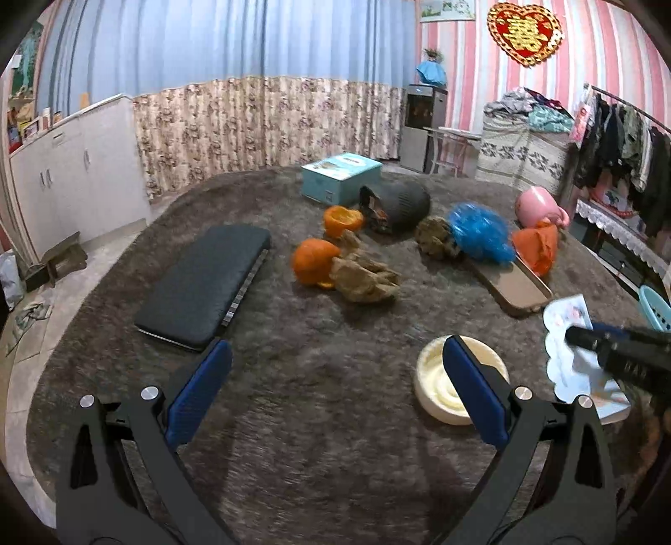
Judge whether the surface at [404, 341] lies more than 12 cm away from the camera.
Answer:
Yes.
